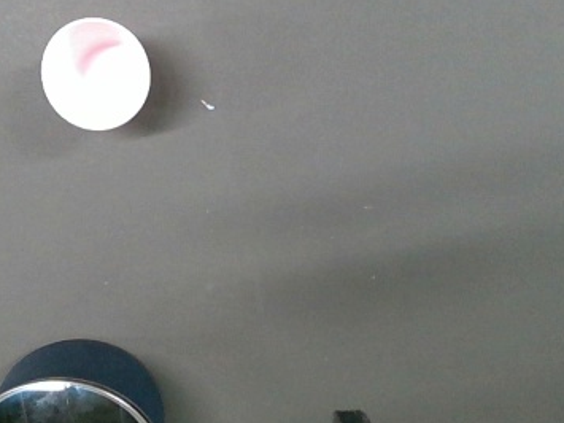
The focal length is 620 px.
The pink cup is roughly 76 millimeters across.
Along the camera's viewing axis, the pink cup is 501 millimeters out.
